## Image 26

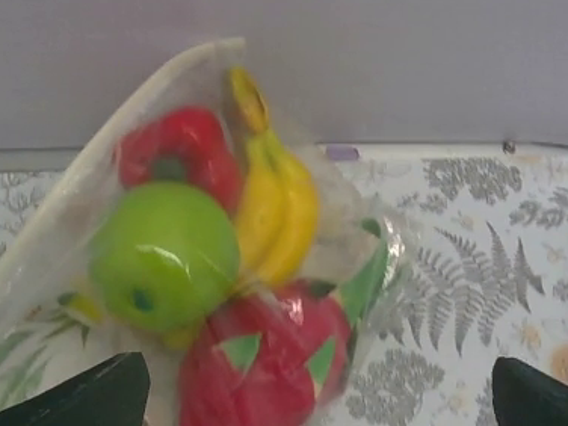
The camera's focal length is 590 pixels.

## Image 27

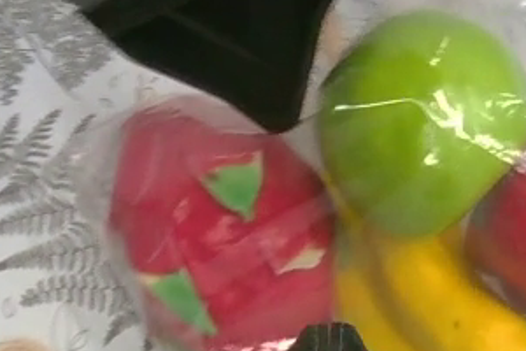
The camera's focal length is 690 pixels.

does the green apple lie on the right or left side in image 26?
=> left
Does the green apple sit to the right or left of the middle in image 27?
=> right
